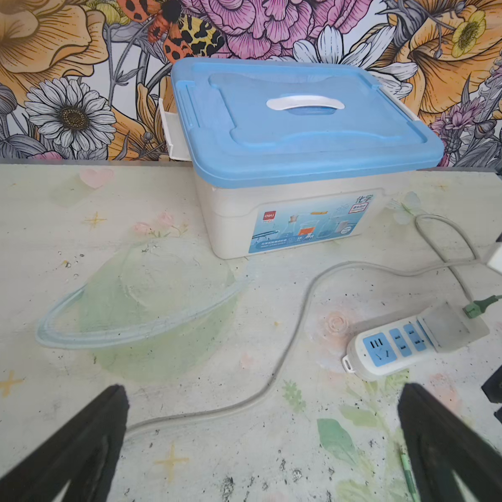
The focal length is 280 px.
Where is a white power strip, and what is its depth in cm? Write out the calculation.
Location: (393, 346)
Edges: (343, 365), (469, 318)
Size in pixels = sqrt((469 - 343)^2 + (365 - 318)^2) = 134 px
True size: about 15.8 cm
Distance from the camera = focal length * true size / size in pixels = 280 * 15.8 / 134 = 33.0 cm
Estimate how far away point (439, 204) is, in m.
0.610
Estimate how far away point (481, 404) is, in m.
0.362
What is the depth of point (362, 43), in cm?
49.1
